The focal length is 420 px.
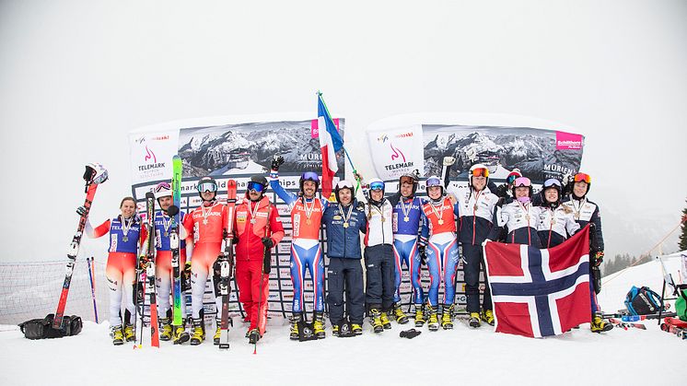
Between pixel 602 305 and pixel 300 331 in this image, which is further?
pixel 602 305

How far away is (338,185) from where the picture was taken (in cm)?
608

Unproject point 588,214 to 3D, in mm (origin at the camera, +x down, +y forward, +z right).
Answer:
(313, 6152, 3615)

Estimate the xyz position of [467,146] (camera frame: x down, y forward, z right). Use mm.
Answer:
(-781, 6922, 2061)

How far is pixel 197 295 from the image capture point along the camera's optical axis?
5758mm

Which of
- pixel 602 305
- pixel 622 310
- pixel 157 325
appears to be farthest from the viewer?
pixel 602 305

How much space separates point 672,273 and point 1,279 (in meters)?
19.1

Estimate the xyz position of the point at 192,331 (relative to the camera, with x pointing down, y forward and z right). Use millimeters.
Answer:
(1909, 5750, -2094)

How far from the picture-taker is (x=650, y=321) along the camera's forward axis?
6.62 metres

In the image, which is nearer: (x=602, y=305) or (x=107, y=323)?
(x=107, y=323)

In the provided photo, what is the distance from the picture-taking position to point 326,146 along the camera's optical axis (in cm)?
657

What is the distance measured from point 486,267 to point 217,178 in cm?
436

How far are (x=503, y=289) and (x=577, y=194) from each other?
1.91 meters

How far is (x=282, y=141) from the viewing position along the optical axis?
6.79 m

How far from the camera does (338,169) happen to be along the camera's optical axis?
22.2 ft

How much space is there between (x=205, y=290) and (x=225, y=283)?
1.18 metres

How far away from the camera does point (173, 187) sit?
19.8ft

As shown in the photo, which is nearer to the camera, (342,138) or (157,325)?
(157,325)

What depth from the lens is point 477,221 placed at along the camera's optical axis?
604 centimetres

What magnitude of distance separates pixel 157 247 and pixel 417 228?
3795 mm

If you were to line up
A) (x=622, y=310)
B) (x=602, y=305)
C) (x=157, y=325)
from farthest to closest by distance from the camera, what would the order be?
1. (x=602, y=305)
2. (x=622, y=310)
3. (x=157, y=325)

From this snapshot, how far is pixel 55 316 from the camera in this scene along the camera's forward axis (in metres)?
6.29

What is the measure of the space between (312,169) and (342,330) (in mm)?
2555
